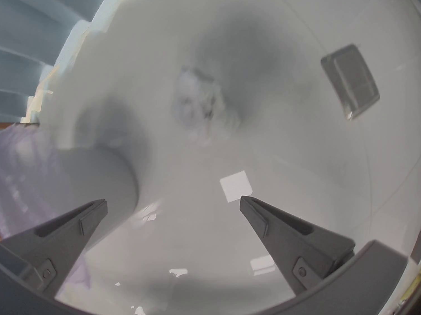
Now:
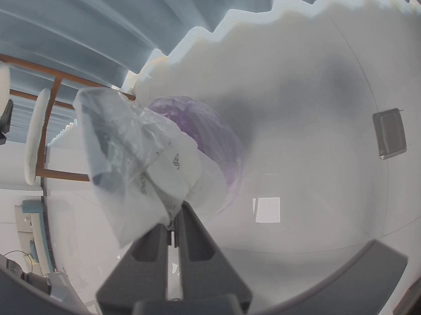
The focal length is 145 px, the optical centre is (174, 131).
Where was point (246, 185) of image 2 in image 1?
[165, 207]
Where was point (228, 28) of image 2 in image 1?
[110, 11]
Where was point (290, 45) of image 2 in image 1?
[181, 3]
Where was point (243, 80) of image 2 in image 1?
[126, 68]
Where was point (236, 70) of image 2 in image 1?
[119, 57]
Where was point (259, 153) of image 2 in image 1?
[166, 162]
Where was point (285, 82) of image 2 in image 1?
[179, 51]
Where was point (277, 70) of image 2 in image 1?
[165, 39]
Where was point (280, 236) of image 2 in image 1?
[231, 258]
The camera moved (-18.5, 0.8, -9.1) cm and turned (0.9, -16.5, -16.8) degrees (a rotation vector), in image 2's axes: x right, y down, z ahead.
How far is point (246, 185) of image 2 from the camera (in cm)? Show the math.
Same point in image 1: (165, 207)
Lens distortion: too large to triangulate
Depth by eye ~ 36.4 cm
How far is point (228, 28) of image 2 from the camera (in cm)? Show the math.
Same point in image 1: (110, 11)
Lens distortion: too large to triangulate
Depth by eye ~ 46.0 cm
